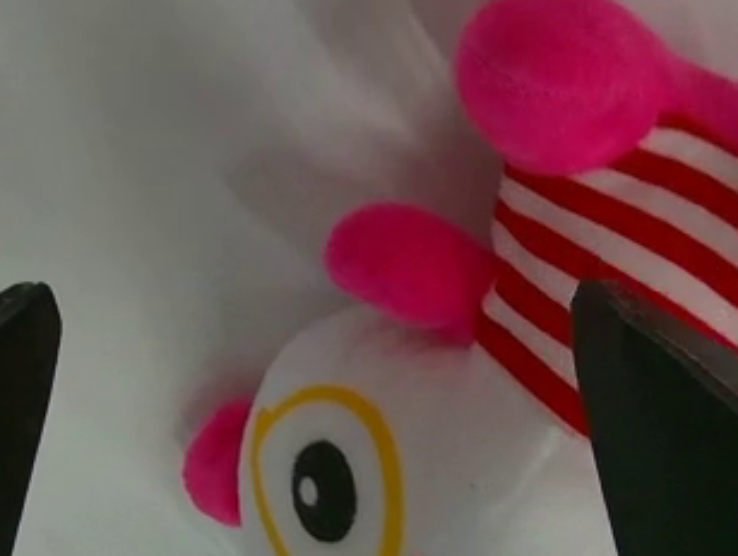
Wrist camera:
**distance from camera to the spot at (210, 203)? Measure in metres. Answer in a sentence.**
The spot at (210, 203) sits 0.235 m from the camera.

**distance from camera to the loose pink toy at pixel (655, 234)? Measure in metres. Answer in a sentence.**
The loose pink toy at pixel (655, 234) sits 0.187 m from the camera.

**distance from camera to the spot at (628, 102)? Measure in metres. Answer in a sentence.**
The spot at (628, 102) sits 0.177 m from the camera.

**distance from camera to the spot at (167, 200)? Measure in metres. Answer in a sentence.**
The spot at (167, 200) sits 0.234 m from the camera.

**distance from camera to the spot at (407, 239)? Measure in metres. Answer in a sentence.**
The spot at (407, 239) sits 0.208 m from the camera.

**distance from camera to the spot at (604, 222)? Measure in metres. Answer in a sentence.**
The spot at (604, 222) sits 0.190 m from the camera.

